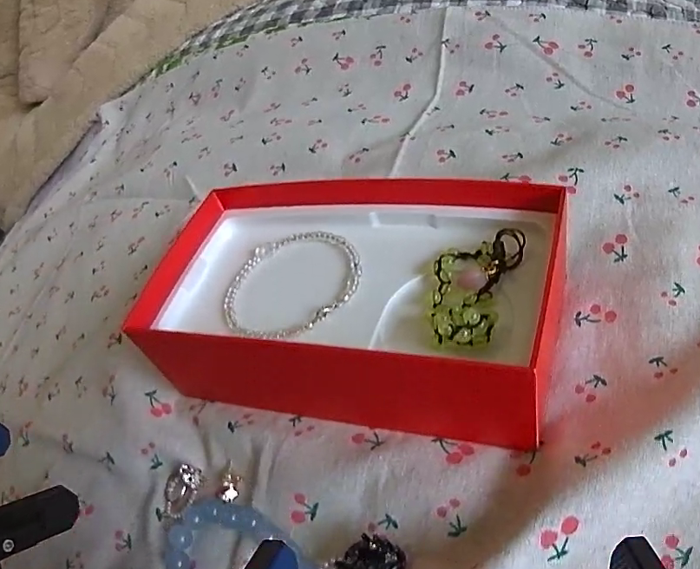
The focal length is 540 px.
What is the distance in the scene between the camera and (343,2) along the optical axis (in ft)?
1.491

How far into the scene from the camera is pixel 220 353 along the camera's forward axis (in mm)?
209

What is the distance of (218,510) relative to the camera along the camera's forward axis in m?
0.219

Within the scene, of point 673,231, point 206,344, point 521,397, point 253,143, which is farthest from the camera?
point 253,143

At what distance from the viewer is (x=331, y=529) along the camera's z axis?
197mm

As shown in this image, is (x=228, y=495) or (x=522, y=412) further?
(x=228, y=495)

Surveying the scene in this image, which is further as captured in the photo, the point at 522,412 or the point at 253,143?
the point at 253,143

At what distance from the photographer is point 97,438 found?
0.260 meters

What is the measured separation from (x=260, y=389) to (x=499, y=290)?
4.23 inches

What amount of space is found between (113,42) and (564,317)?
2.115ft

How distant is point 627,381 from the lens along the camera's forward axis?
19.1cm

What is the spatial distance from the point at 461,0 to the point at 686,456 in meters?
0.386

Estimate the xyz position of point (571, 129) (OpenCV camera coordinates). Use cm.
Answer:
(12.7, -9.9, 29.5)

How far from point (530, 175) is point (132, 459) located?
9.91 inches

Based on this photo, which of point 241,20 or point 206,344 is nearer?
point 206,344

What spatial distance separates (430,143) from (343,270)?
0.426 feet

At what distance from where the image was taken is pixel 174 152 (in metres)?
0.411

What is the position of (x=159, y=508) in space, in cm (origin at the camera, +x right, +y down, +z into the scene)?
(-9.6, 10.1, 23.0)

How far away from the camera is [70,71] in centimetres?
60.9

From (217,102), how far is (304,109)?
0.109 m

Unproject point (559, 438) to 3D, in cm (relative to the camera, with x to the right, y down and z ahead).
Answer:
(7.8, 5.7, 18.3)

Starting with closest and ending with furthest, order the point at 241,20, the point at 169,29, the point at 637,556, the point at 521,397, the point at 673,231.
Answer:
the point at 637,556 < the point at 521,397 < the point at 673,231 < the point at 241,20 < the point at 169,29

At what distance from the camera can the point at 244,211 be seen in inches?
10.95
